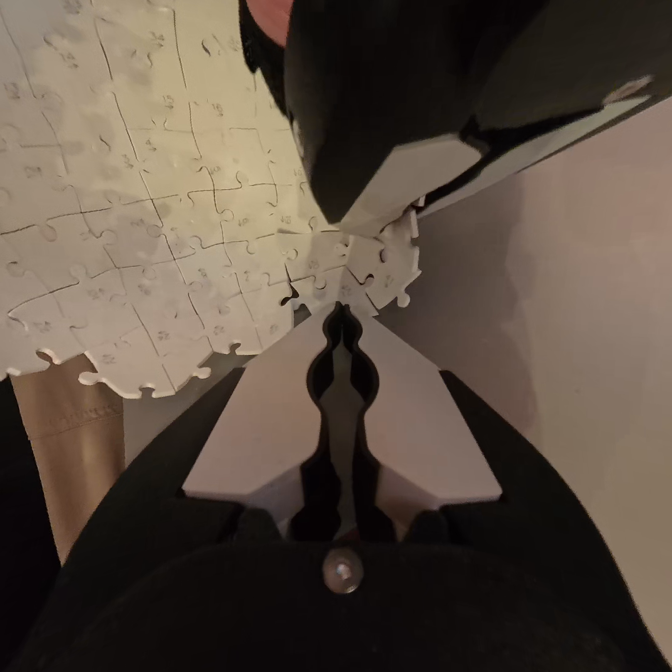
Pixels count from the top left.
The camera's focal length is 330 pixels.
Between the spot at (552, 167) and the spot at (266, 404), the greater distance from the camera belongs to the spot at (552, 167).
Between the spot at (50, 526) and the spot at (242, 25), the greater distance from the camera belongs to the spot at (50, 526).
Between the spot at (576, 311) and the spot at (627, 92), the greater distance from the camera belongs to the spot at (576, 311).
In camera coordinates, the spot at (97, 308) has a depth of 132 mm.
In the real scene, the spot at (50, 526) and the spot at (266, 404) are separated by 238 mm, point to point.
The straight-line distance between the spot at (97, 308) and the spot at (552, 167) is 186 mm.
